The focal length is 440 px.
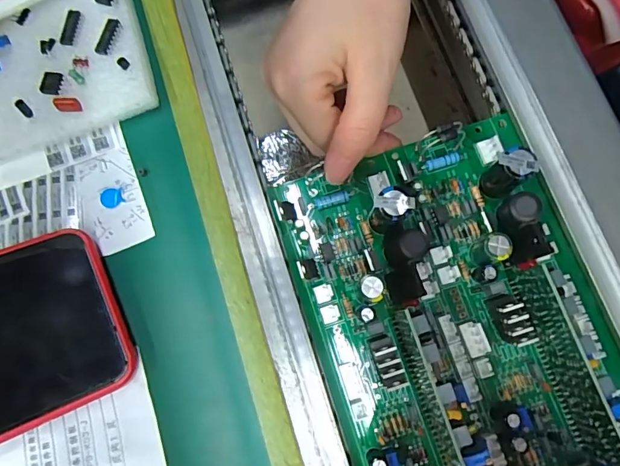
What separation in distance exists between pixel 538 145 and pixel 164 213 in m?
0.193

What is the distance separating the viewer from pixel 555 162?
0.725 feet

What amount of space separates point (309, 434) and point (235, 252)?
0.087m

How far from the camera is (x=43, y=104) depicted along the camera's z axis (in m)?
0.214

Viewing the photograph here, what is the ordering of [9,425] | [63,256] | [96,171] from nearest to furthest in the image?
[9,425]
[63,256]
[96,171]

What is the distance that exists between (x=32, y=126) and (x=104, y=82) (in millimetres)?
41

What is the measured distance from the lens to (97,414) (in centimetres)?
19.6

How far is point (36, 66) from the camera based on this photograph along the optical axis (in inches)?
8.67

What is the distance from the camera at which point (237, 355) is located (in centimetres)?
19.6

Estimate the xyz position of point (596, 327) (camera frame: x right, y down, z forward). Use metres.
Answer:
(0.133, 0.044, 0.202)

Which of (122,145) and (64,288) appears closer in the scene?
(64,288)

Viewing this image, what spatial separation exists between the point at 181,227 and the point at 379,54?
0.395 ft

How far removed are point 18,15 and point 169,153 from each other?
11.0cm

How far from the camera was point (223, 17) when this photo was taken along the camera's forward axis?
369 mm

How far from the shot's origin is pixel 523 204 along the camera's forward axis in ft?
0.652

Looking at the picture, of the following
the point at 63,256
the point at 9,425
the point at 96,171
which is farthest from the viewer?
the point at 96,171

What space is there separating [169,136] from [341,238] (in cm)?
10.0

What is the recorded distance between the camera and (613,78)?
1.231 feet

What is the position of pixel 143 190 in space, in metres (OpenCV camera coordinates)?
(-0.083, -0.021, 0.217)

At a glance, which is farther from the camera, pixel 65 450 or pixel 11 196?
pixel 11 196

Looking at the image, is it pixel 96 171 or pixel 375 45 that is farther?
pixel 96 171

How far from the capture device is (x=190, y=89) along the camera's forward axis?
0.220m

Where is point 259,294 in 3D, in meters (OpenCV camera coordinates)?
(-0.023, 0.029, 0.203)
